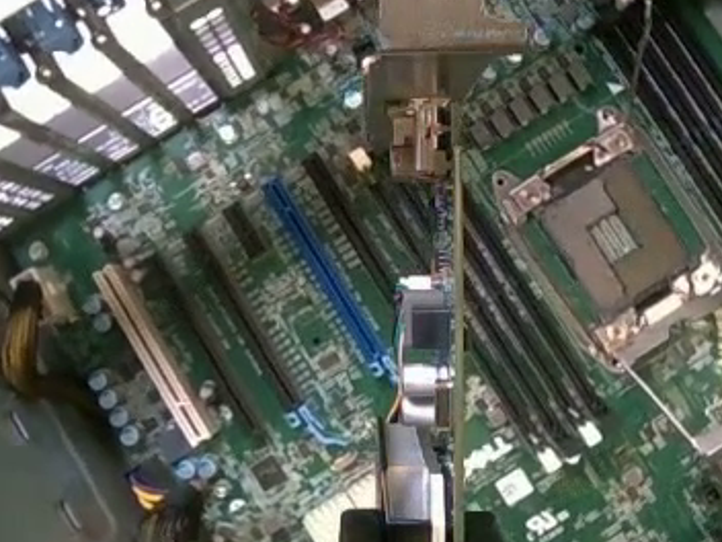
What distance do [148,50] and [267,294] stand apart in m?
0.13

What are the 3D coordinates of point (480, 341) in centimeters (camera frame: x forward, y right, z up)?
(35.3, 5.2, -3.0)

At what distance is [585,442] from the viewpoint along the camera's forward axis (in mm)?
334

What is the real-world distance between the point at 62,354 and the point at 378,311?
141mm

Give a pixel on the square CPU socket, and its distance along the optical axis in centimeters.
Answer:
(612, 228), 35.6 centimeters

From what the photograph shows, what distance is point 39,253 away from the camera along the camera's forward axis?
1.183 ft

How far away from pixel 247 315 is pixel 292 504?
0.08m

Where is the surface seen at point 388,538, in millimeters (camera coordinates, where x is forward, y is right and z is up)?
(134, 5, -44)

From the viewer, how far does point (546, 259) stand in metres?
0.36

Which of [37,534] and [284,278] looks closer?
[37,534]

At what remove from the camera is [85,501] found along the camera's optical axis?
31.5cm

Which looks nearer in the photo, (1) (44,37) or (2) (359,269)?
(1) (44,37)

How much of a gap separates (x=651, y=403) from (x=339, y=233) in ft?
0.50

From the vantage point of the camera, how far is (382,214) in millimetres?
359

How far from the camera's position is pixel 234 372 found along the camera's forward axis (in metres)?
0.36

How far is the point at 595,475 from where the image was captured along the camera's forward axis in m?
0.35

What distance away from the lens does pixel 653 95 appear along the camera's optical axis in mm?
356

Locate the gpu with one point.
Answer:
(427, 339)

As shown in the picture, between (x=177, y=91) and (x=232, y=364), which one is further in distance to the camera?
(x=232, y=364)
